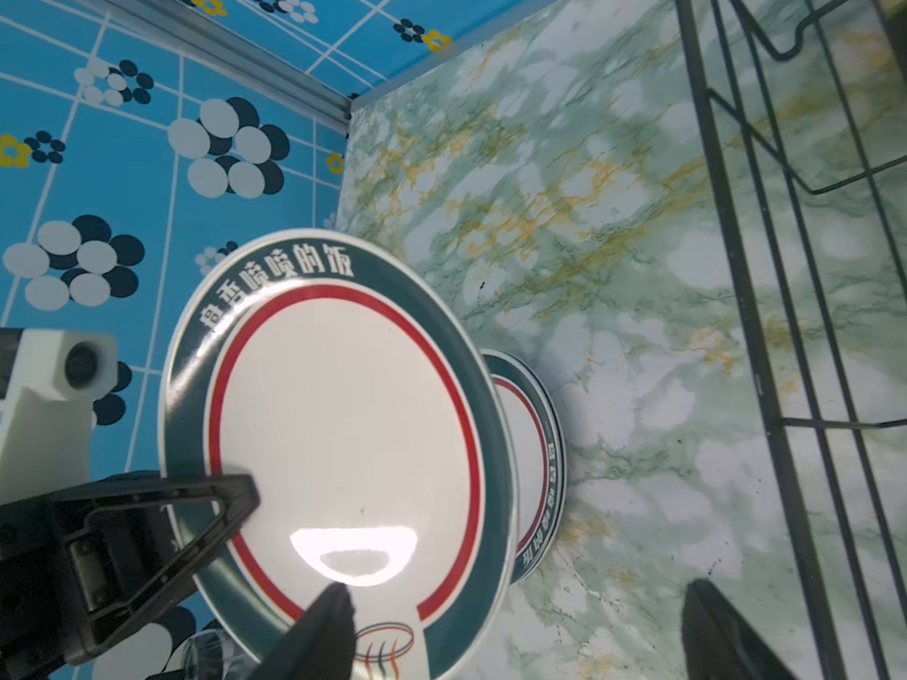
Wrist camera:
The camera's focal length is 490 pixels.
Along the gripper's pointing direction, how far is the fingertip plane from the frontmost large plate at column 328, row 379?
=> roughly 107 mm
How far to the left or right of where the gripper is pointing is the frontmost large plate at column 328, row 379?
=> 73 mm to the left
